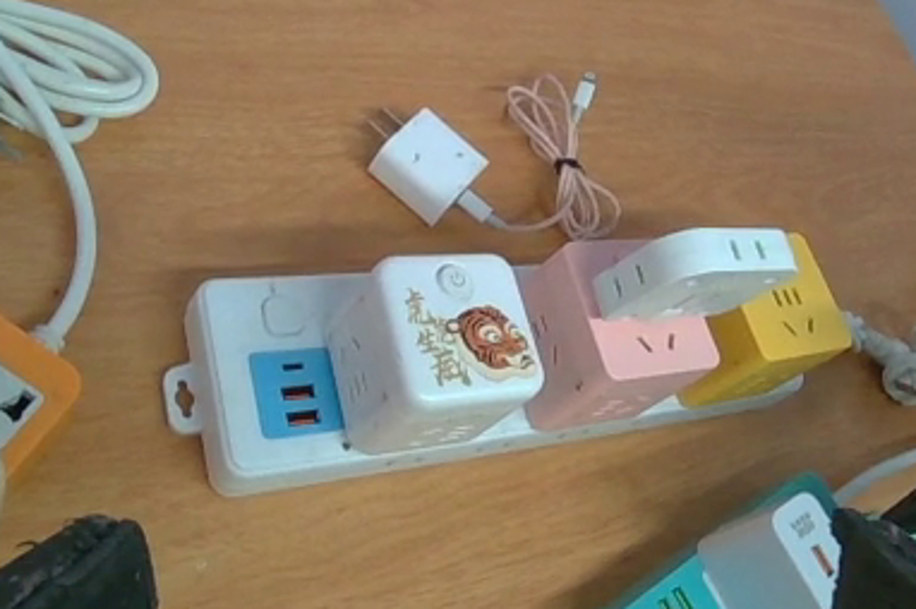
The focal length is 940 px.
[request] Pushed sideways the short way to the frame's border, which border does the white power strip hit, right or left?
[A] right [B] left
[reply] [B] left
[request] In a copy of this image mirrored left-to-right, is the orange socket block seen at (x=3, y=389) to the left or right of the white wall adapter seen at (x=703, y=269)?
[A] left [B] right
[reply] [B] right
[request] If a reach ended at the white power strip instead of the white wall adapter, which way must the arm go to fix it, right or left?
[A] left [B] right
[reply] [B] right
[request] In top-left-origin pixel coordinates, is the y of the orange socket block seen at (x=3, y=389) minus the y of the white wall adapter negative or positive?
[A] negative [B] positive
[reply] [B] positive
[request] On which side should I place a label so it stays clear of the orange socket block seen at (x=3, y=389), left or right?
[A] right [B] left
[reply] [A] right
